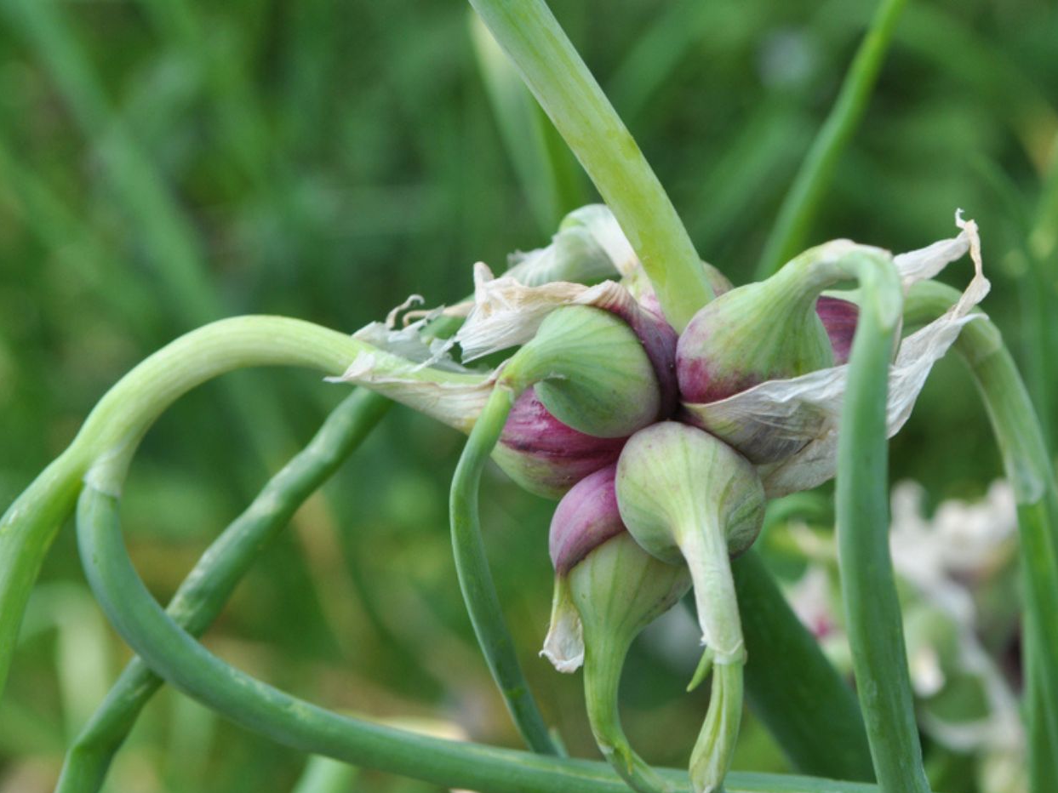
Question: So how far away from us is the purple-tinged bulb @ <602, 585> in this picture? Say it as you would aloud.
Answer: eighteen centimetres

Question: How far apart are the curved green stem @ <485, 581> and the dried papery sheath @ <821, 392> in real space, point to point? Say it as you would aloud.
Answer: four centimetres

Question: How far from the purple-tinged bulb @ <602, 585> is the green bulbil @ <588, 373>? Say it as you would aloud.
Answer: two centimetres

Question: The curved green stem @ <485, 581> — depth? Say it as you would aloud.
Answer: eighteen centimetres

Question: Given the point at <869, 456> and the point at <821, 401>, return the one closer to the camera.
Answer: the point at <869, 456>

